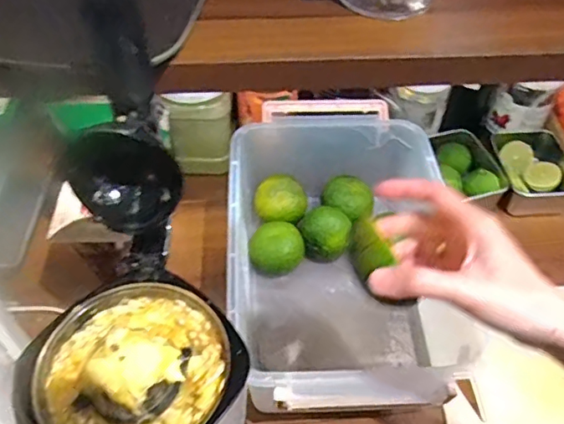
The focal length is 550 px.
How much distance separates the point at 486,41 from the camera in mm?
517

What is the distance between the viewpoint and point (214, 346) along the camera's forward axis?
466mm

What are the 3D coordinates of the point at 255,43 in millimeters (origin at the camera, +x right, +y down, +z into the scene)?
(-25, -159, 525)

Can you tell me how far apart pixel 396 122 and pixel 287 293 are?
26.9 centimetres

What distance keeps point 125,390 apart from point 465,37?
436 millimetres

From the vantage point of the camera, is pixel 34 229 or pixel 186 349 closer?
pixel 186 349

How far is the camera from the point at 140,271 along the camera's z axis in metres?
0.493

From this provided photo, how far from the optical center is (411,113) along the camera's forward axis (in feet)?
2.728

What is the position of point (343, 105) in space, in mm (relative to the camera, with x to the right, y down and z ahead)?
(84, -146, 754)

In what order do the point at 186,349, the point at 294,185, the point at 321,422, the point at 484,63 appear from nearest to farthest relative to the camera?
the point at 186,349, the point at 484,63, the point at 321,422, the point at 294,185

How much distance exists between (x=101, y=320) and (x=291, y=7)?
1.164ft

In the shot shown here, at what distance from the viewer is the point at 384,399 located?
517mm

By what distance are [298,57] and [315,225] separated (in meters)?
0.248

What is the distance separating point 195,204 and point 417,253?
19.48 inches

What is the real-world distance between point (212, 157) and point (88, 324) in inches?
15.12

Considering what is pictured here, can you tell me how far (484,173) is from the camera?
78.6cm

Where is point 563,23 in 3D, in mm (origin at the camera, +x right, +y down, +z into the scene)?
(278, -186, 545)

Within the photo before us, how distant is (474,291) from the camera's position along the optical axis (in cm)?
33.8

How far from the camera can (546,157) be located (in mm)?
846

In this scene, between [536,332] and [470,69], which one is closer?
[536,332]

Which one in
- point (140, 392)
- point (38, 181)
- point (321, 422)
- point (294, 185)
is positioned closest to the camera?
point (140, 392)

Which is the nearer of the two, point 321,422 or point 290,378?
point 290,378

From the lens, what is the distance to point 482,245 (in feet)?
1.176
